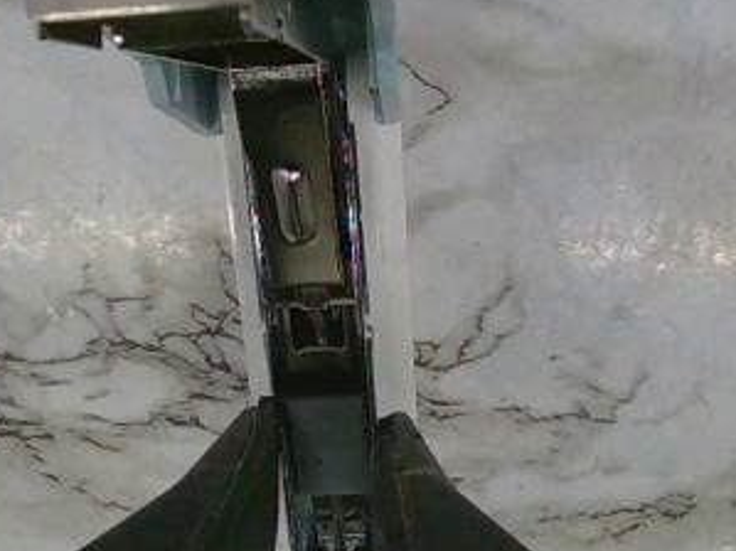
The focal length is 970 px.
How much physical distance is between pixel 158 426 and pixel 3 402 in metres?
0.030

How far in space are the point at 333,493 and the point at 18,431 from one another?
0.222 feet

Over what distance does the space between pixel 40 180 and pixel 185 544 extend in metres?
0.097

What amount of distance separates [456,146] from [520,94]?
14 mm

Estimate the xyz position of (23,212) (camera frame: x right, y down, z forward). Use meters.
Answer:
(-0.061, -0.011, 0.170)

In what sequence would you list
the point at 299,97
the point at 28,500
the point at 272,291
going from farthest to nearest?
the point at 28,500 → the point at 272,291 → the point at 299,97

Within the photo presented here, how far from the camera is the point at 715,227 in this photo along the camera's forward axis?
0.558 ft

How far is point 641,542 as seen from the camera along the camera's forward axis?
19.4 centimetres

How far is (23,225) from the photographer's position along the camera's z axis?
17.1 centimetres

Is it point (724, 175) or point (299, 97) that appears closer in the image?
point (299, 97)

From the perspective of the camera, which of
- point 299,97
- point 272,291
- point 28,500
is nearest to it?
point 299,97

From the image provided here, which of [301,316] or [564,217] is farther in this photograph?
[564,217]

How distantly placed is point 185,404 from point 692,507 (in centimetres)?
10.2

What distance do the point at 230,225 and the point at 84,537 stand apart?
75 mm

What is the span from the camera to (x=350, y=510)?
0.531 feet

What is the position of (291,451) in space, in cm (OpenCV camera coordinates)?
(-1.2, 2.9, 15.6)

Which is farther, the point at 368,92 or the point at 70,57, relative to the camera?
the point at 70,57

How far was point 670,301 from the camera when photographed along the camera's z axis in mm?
175

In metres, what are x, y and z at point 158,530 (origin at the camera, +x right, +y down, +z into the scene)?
(-0.021, 0.025, 0.094)

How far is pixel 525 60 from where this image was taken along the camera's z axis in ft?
0.525

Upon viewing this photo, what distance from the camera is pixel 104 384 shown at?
7.17 inches

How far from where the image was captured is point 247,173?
12.4 centimetres

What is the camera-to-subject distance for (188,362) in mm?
180
